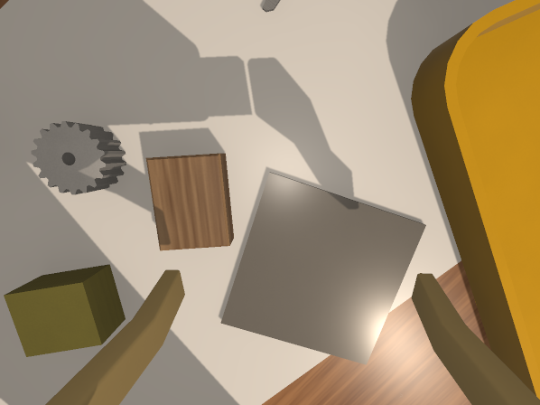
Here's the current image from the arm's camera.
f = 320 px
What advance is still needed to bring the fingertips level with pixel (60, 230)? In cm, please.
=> Around 4 cm to go.
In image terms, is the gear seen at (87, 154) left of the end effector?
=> Yes
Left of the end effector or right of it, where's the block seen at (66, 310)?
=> Going by the photo, left.
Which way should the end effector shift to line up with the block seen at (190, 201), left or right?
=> Easy: left.
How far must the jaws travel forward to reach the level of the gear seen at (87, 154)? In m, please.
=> I'd say 0.04 m.
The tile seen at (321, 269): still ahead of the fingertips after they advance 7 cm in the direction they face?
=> No
